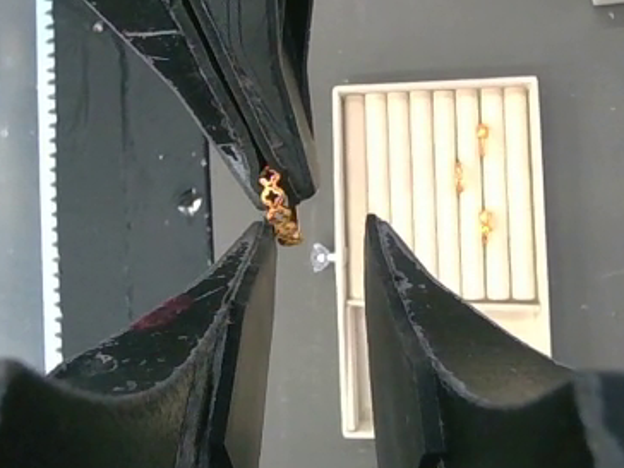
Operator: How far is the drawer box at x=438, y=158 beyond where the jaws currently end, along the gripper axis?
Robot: Roughly 0.199 meters.
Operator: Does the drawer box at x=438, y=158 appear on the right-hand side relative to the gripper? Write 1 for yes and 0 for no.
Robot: 1
